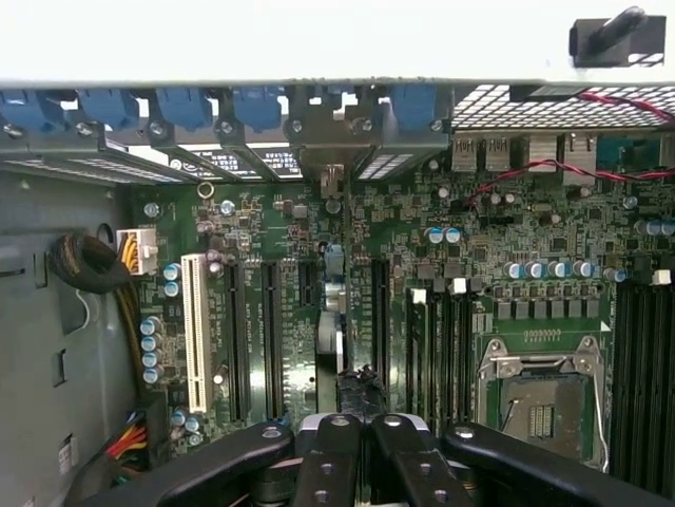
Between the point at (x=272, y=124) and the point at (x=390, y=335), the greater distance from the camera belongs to the point at (x=390, y=335).
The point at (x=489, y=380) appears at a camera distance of 0.24 meters.
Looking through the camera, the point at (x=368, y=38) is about 0.08 meters away.
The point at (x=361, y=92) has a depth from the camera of 0.12 meters.
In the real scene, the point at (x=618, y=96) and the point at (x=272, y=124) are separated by 0.10 meters, point to point.
